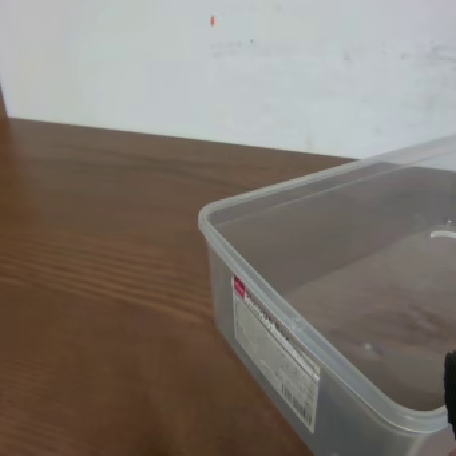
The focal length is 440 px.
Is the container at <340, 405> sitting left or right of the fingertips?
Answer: Right.
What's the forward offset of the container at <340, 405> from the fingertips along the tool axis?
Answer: Approximately 0.070 metres.
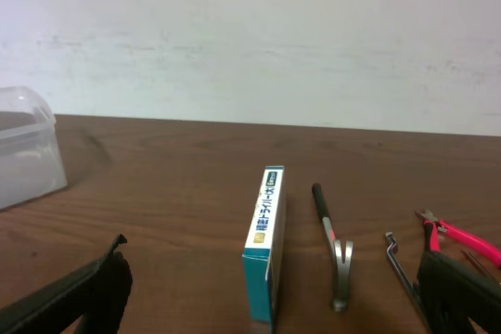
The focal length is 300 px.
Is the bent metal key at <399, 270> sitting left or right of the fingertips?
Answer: Right.
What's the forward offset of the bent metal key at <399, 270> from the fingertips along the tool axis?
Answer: Approximately 0.164 metres.
